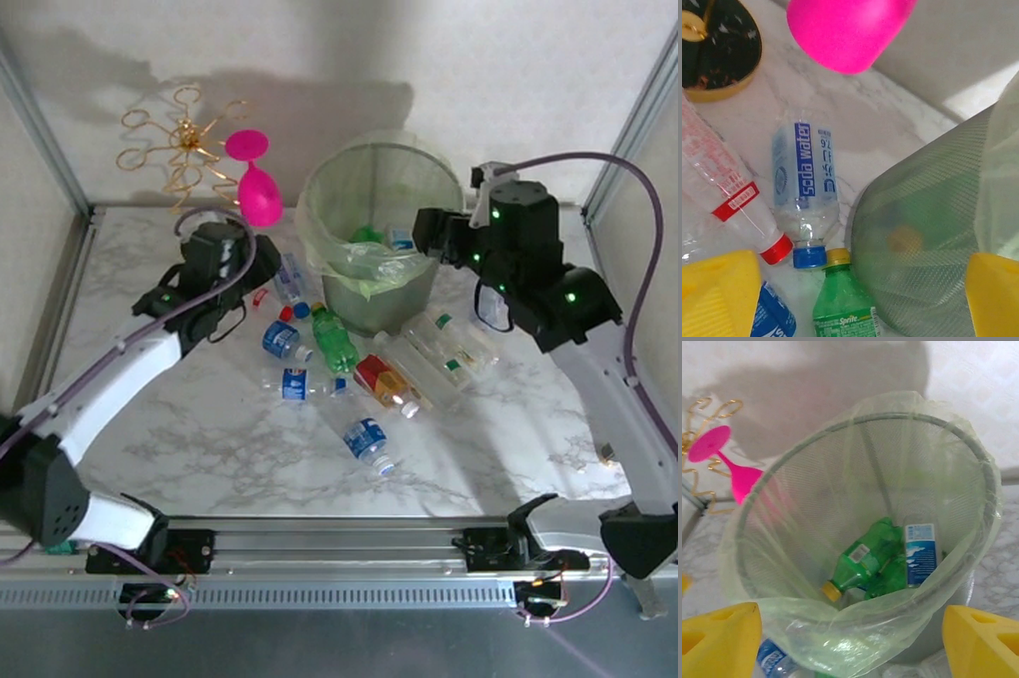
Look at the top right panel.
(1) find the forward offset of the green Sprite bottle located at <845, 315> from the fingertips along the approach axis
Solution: 11.1 centimeters in the pointing direction.
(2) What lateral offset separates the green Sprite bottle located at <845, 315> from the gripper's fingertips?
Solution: Probably 1.6 centimeters left.
